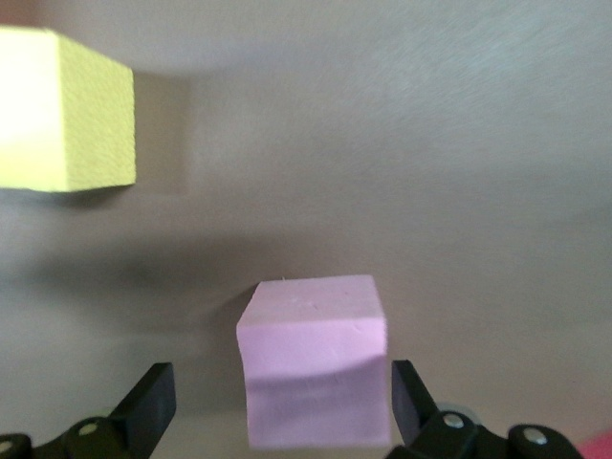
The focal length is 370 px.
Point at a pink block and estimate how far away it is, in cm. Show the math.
Location: (313, 334)
Opposite edges: (243, 365), (385, 360)
Apparent size = sqrt((385 - 243)**2 + (365 - 360)**2) = 142 px
True size ~ 6.0 cm
Depth = focal length * true size / apparent size = 370 * 6.0 / 142 = 15.6 cm
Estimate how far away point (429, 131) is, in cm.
19.6
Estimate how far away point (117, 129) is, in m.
0.182
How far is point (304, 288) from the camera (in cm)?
19.8
